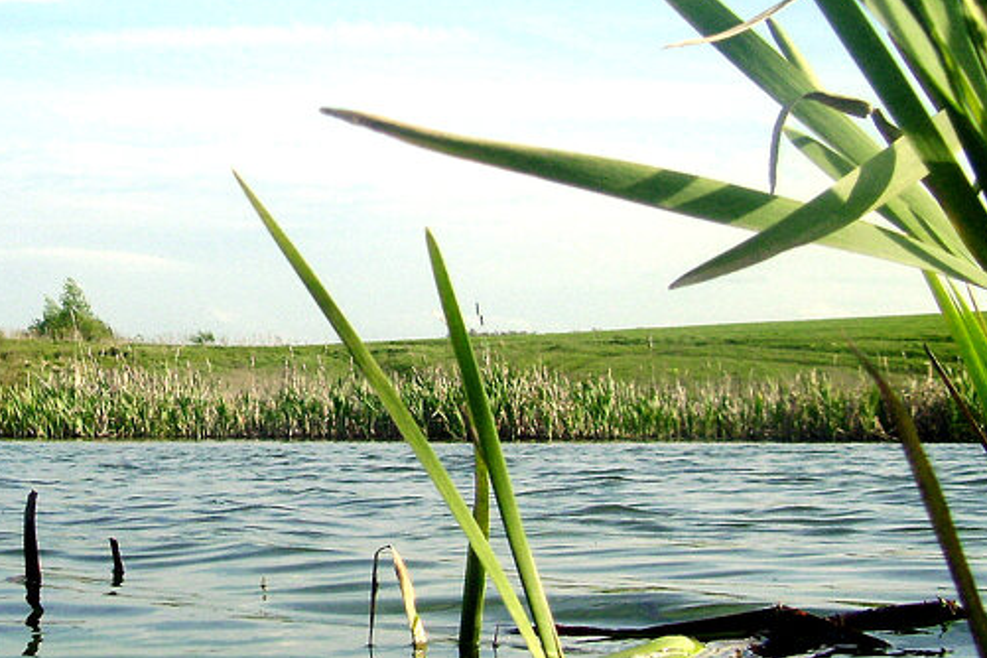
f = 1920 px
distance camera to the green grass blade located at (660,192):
66.8 centimetres
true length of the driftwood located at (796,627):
30.1 centimetres
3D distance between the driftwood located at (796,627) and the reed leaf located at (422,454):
55.0 centimetres
